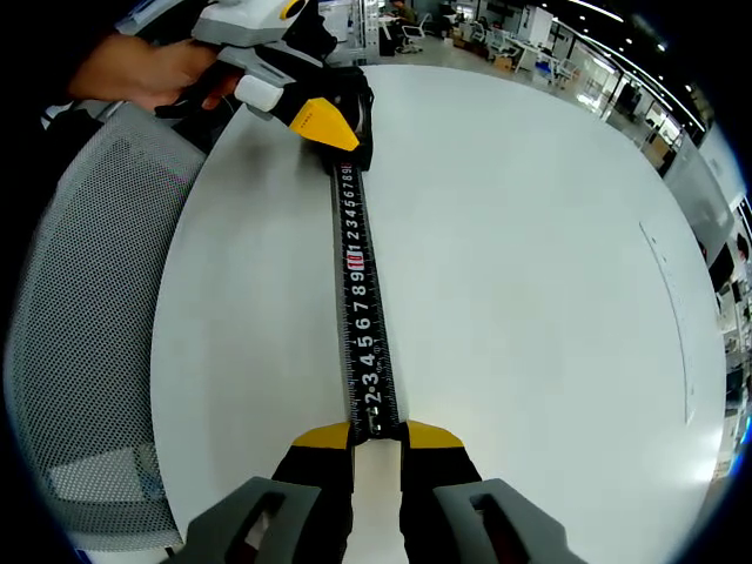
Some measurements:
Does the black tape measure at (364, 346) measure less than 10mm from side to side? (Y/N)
N
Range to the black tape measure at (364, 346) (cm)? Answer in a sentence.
Along the camera's viewing axis, the black tape measure at (364, 346) is 12.3cm out.
